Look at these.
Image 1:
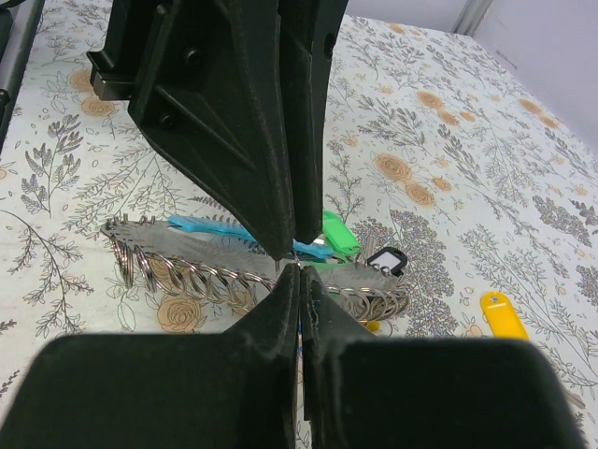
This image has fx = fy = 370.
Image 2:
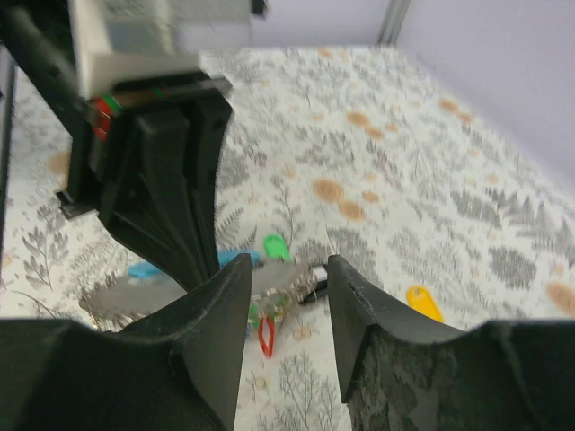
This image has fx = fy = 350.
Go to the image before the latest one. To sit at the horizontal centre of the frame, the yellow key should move left.
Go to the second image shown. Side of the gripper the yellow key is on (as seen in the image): right
